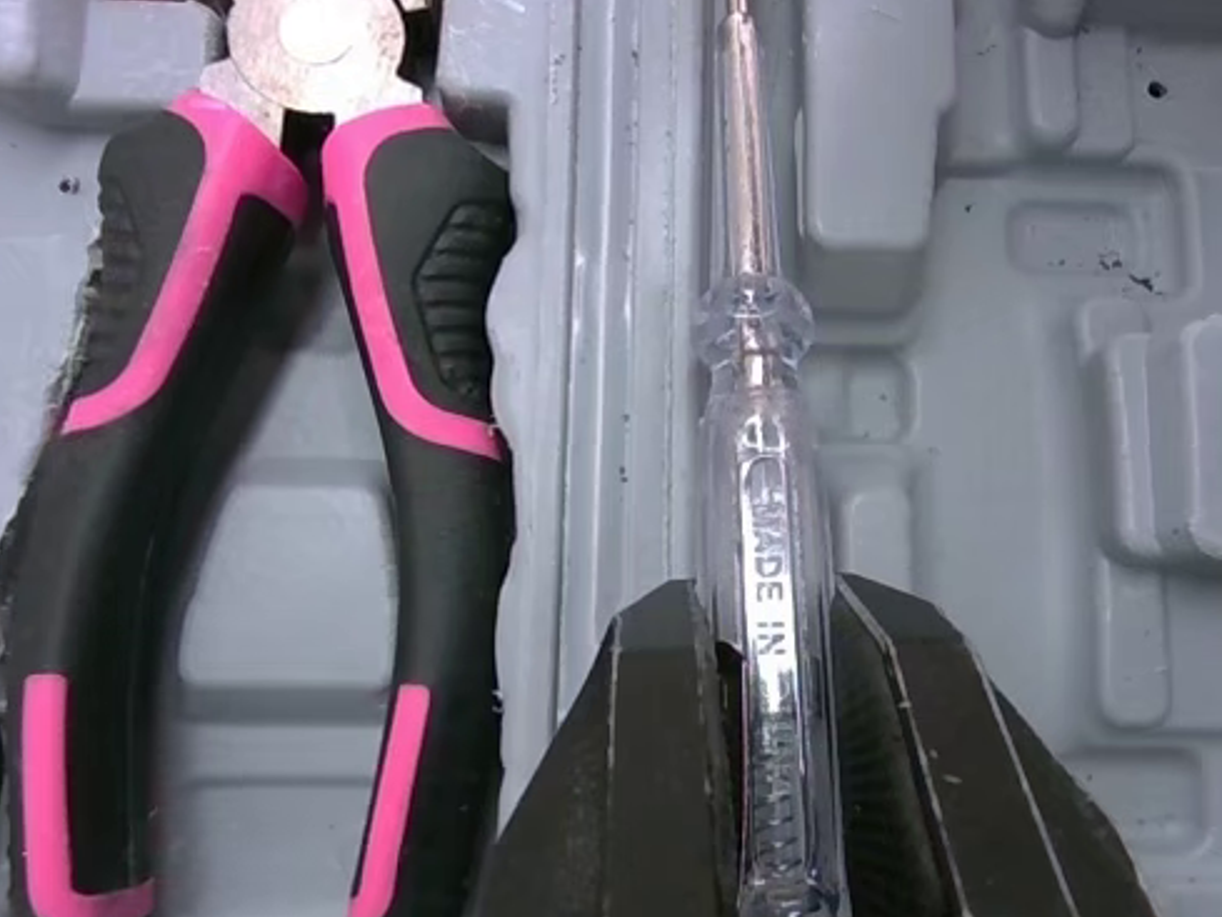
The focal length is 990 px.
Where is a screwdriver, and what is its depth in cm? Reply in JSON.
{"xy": [763, 493], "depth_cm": 10.6}
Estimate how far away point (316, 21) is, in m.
0.12
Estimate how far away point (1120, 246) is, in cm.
14.3
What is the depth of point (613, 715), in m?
0.07
